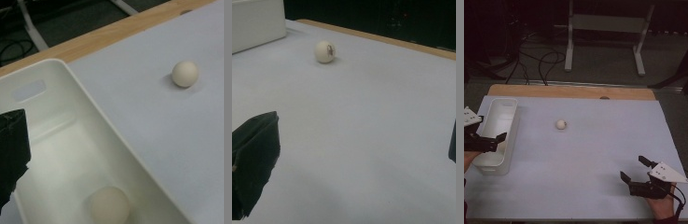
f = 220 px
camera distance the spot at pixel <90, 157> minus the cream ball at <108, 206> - 6.6 centimetres.
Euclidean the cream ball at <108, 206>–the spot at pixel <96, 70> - 23.7 centimetres.
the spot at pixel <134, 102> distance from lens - 33.1 centimetres.
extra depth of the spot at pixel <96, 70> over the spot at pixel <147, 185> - 20.3 centimetres.
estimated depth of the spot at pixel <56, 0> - 194.6 centimetres.
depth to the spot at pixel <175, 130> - 29.6 centimetres.
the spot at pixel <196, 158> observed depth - 26.8 centimetres.
